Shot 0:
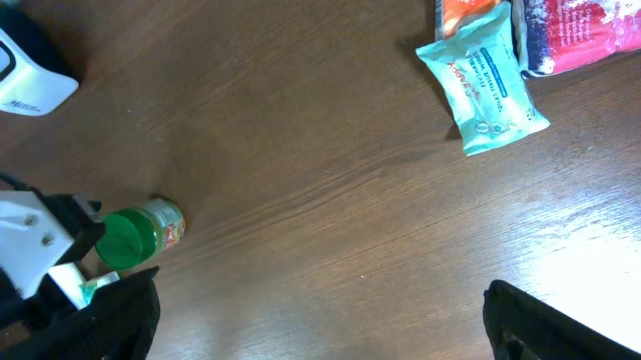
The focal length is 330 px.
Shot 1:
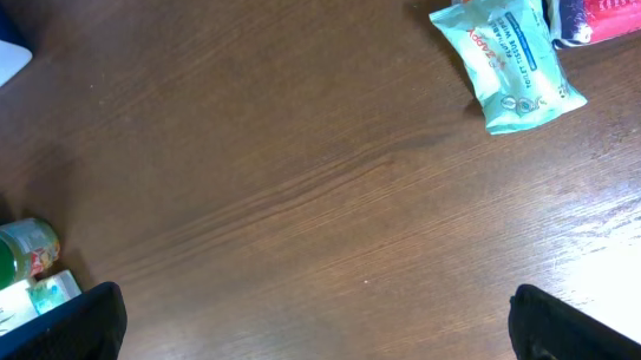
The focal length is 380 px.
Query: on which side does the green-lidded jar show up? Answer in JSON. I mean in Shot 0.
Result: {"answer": "left"}
